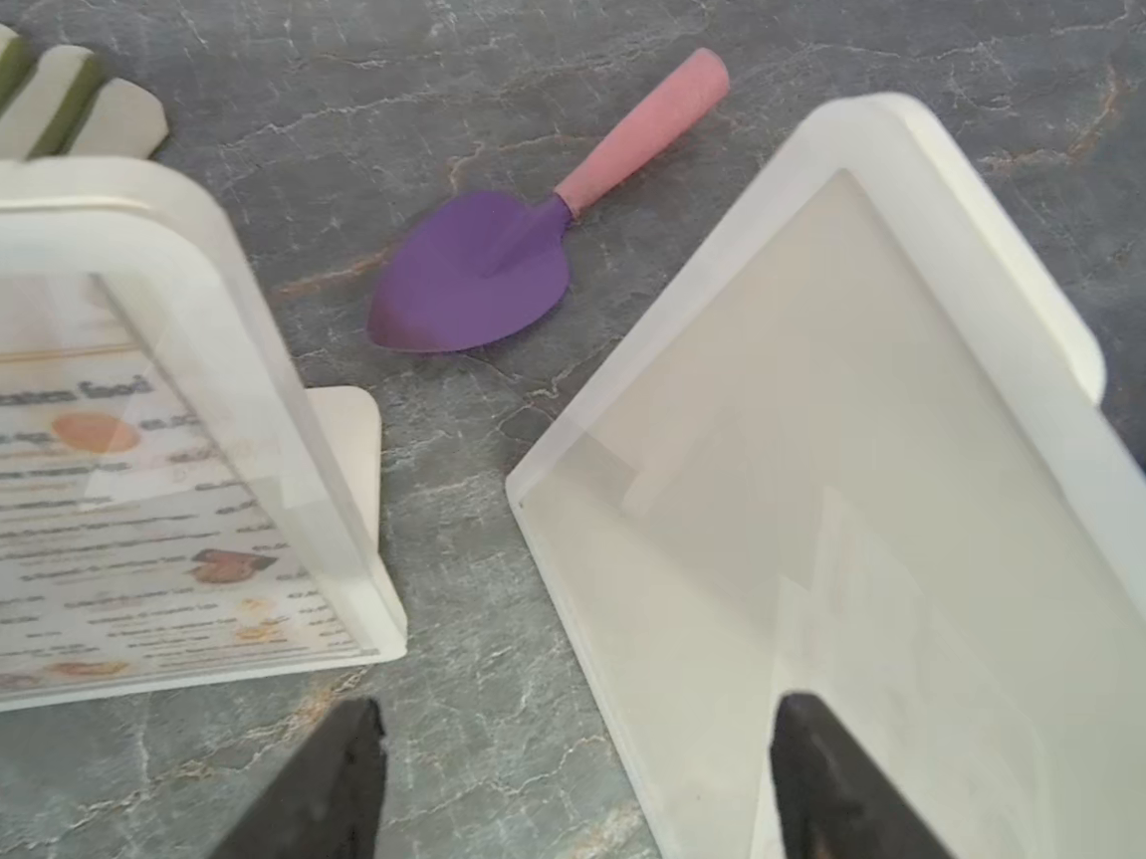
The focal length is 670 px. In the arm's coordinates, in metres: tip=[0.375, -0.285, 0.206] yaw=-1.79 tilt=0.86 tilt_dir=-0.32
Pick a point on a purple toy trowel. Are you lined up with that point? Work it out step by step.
Purple toy trowel: at (471, 281)
Spot straight below the gripper: (510, 682)
Offset right in the image ≈ -0.023 m
Offset up in the image ≈ 0.164 m
Image right, in the arm's axes = (cos(yaw), sin(yaw)) = (cos(-1.79), sin(-1.79)) = (-0.217, -0.976)
Image up, in the arm's axes = (-sin(yaw), cos(yaw)) = (0.976, -0.217)
Move = offset right · image right + offset up · image up = -0.023 · (-0.217, -0.976) + 0.164 · (0.976, -0.217) = (0.165, -0.013) m
Goal = tip + move = (0.375, -0.285) + (0.165, -0.013) = (0.540, -0.298) m
Distance to move = √(0.165² + (-0.013)²) = 0.166 m
Lined up (within 0.02 m)? 0.166 ≥ 0.02, so no
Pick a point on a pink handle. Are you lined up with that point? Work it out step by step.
Pink handle: at (690, 90)
Spot straight below the gripper: (510, 682)
Offset right in the image ≈ 0.082 m
Offset up in the image ≈ 0.254 m
Image right, in the arm's axes = (cos(yaw), sin(yaw)) = (cos(-1.79), sin(-1.79)) = (-0.217, -0.976)
Image up, in the arm's axes = (-sin(yaw), cos(yaw)) = (0.976, -0.217)
Move = offset right · image right + offset up · image up = 0.082 · (-0.217, -0.976) + 0.254 · (0.976, -0.217) = (0.230, -0.135) m
Goal = tip + move = (0.375, -0.285) + (0.230, -0.135) = (0.605, -0.420) m
Distance to move = √(0.230² + (-0.135)²) = 0.267 m
Lined up (within 0.02 m)? 0.267 ≥ 0.02, so no
